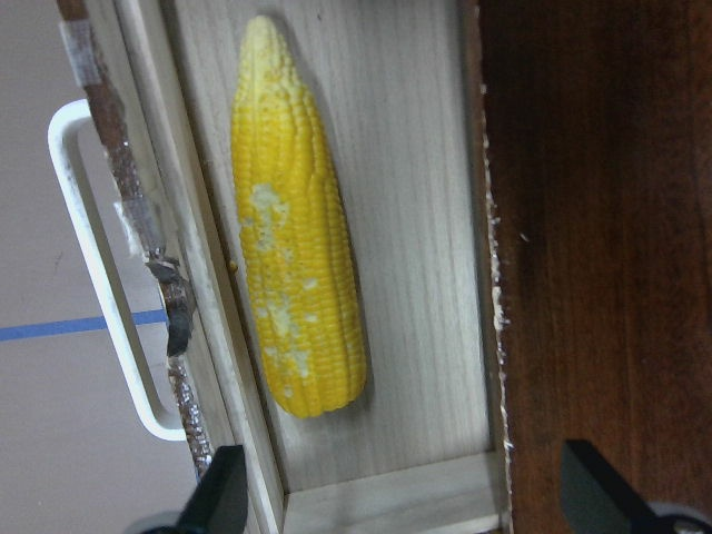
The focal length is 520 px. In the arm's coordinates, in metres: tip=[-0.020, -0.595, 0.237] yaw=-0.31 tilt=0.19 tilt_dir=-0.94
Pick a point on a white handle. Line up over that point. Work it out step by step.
White handle: pixel (68, 167)
Going straight down, the gripper lands at: (357, 349)
Error right in the picture ≈ -0.124 m
Error up in the picture ≈ 0.087 m
Picture right, in the arm's axes = (cos(yaw), sin(yaw)) = (cos(-0.31), sin(-0.31)) = (0.952, -0.305)
Picture up, in the arm's axes = (-sin(yaw), cos(yaw)) = (0.305, 0.952)
Move = error right × picture right + error up × picture up = -0.124 × (0.952, -0.305) + 0.087 × (0.305, 0.952) = (-0.092, 0.121) m
Goal = tip + move = (-0.020, -0.595) + (-0.092, 0.121) = (-0.112, -0.474) m
Distance to move = √((-0.092)² + 0.121²) = 0.152 m
Already lined up (within 0.02 m)? 0.152 ≥ 0.02, so no
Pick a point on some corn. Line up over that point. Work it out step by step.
Corn: pixel (290, 210)
Going straight down, the gripper lands at: (357, 349)
Error right in the picture ≈ -0.029 m
Error up in the picture ≈ 0.067 m
Picture right, in the arm's axes = (cos(yaw), sin(yaw)) = (cos(-0.31), sin(-0.31)) = (0.952, -0.305)
Picture up, in the arm's axes = (-sin(yaw), cos(yaw)) = (0.305, 0.952)
Move = error right × picture right + error up × picture up = -0.029 × (0.952, -0.305) + 0.067 × (0.305, 0.952) = (-0.007, 0.073) m
Goal = tip + move = (-0.020, -0.595) + (-0.007, 0.073) = (-0.027, -0.522) m
Distance to move = √((-0.007)² + 0.073²) = 0.073 m
Already lined up (within 0.02 m)? 0.073 ≥ 0.02, so no
